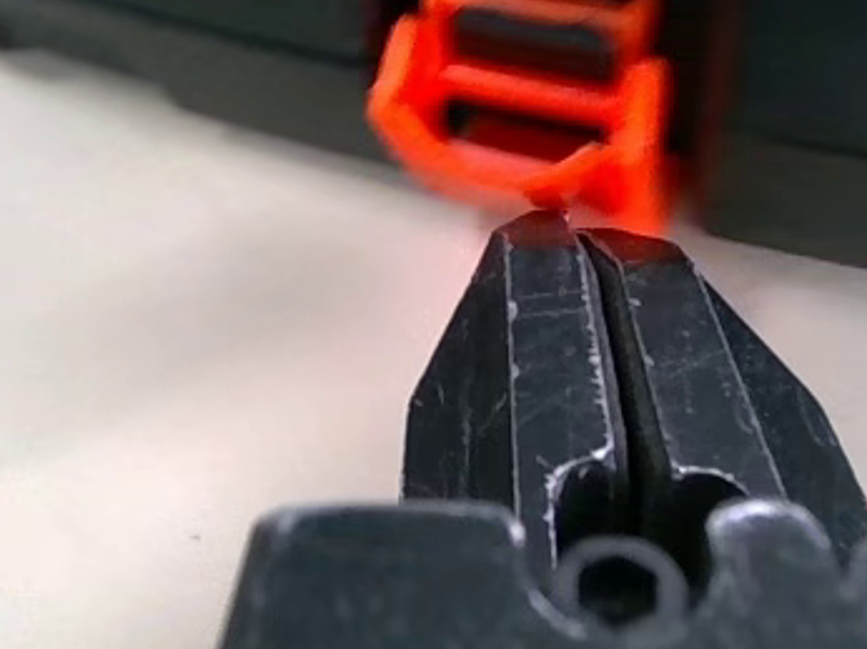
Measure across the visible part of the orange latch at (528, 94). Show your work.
Real span ≈ 3.0 cm
Opposite edges: (378, 71), (665, 116)
Apparent span = √((665 - 378)² + (116 - 71)²) = 291 px
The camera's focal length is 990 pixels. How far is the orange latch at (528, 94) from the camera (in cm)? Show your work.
Distance = focal length · real span / apparent span = 990 · 3.0 / 291 = 10.2 cm
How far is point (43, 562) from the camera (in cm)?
11.5
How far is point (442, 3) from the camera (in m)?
0.103
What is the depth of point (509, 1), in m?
0.102
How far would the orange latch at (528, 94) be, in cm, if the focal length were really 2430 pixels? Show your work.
Distance = focal length · real span / apparent span = 2430 · 3.0 / 291 = 25.1 cm
